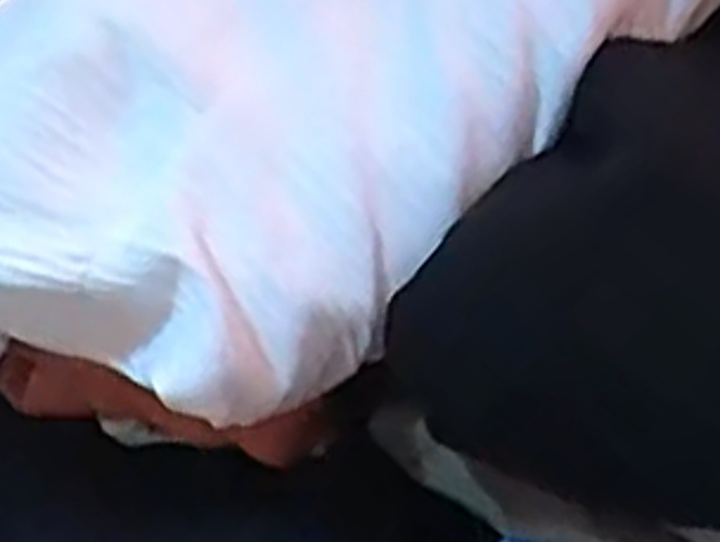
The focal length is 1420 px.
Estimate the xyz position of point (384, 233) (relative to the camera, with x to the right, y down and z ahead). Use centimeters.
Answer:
(0.7, -1.1, 41.7)

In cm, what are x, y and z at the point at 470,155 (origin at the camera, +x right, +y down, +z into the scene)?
(3.3, -3.5, 42.7)

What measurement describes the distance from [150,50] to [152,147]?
0.031m

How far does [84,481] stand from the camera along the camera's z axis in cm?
52.3

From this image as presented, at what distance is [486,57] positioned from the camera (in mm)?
436

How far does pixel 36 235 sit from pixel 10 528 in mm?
185

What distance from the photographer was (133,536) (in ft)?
1.724

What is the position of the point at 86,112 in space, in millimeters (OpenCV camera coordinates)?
(-83, -48, 428)

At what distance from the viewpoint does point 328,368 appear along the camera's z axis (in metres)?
0.418

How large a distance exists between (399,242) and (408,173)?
2.2 centimetres

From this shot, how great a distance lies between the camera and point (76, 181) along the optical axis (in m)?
0.420

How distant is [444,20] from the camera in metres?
0.441

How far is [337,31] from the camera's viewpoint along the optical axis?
1.427 feet

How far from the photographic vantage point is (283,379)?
0.409 meters

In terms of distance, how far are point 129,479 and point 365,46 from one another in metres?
0.186

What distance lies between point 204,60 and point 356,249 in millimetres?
76

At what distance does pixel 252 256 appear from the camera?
0.405m
